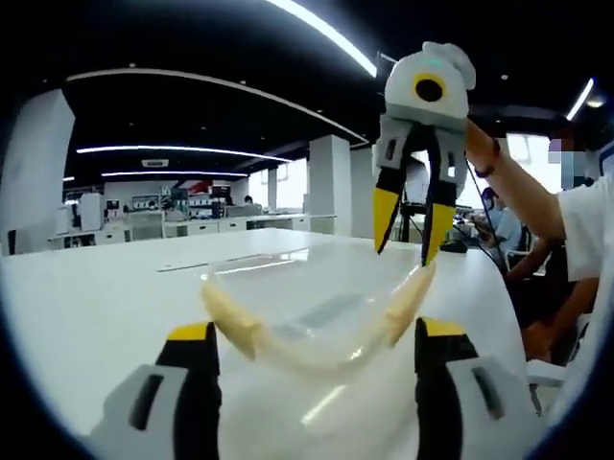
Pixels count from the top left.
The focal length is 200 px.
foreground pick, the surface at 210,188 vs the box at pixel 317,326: the box at pixel 317,326
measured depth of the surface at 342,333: 0.6 feet
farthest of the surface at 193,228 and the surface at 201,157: the surface at 201,157
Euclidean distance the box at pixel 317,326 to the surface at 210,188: 20.0 feet
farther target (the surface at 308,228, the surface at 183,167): the surface at 183,167
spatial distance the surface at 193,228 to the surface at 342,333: 7.8 feet
